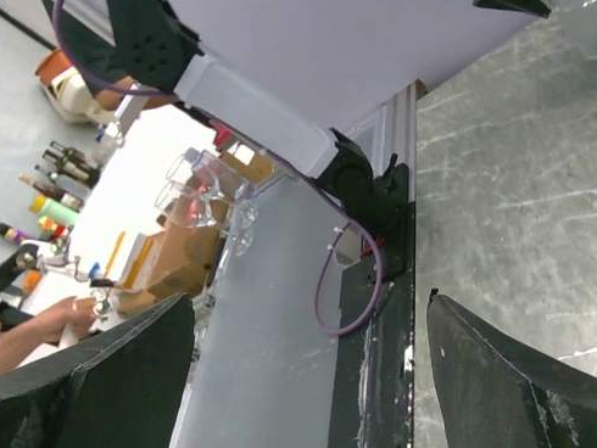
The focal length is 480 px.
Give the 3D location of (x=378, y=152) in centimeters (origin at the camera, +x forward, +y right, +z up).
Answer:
(80.5, 13.5, 11.9)

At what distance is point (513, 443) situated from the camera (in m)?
0.076

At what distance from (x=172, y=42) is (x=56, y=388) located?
460 millimetres

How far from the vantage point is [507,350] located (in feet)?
0.303

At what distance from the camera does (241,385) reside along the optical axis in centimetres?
74.5

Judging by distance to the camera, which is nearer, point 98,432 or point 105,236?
point 98,432

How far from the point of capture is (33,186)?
8.555ft

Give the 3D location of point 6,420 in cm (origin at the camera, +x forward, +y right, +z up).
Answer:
(6.4, -3.9, -2.6)

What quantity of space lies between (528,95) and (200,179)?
25.31 inches

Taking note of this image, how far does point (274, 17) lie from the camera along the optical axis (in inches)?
30.87

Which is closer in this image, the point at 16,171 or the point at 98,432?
the point at 98,432

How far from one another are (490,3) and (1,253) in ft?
8.481

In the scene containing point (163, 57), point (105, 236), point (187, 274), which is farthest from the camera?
point (105, 236)

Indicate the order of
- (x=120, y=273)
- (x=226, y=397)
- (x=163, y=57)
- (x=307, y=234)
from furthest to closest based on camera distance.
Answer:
(x=120, y=273) → (x=307, y=234) → (x=226, y=397) → (x=163, y=57)

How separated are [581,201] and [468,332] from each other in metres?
0.433

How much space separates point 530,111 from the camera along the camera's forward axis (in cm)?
58.0

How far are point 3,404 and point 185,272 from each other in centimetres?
110.3

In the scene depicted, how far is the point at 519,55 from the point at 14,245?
256.6cm

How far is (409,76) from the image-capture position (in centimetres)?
83.0

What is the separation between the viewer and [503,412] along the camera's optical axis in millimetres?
80

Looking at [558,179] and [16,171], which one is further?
[16,171]

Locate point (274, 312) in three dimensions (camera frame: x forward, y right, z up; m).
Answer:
(0.789, -0.039, -0.146)

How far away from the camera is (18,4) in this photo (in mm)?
2840
